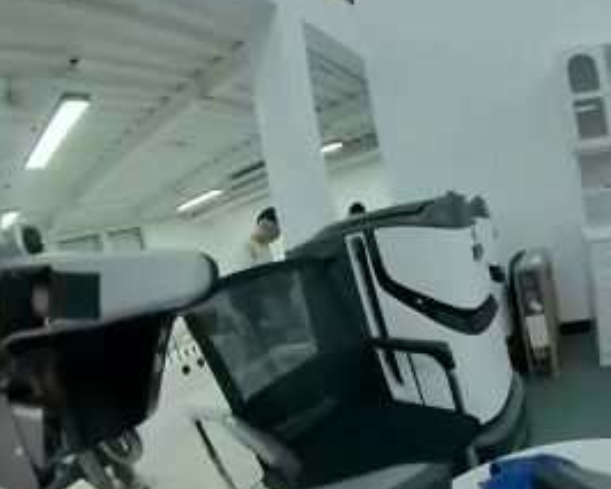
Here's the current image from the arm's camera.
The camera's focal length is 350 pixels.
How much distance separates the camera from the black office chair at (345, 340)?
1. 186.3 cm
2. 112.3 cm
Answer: 2
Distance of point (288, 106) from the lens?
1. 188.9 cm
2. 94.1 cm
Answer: 1
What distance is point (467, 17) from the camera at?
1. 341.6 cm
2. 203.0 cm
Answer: 2
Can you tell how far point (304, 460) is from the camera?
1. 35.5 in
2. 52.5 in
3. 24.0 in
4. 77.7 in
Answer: 1
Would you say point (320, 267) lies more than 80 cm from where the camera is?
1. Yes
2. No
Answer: 1
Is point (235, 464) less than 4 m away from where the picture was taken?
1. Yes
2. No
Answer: 1
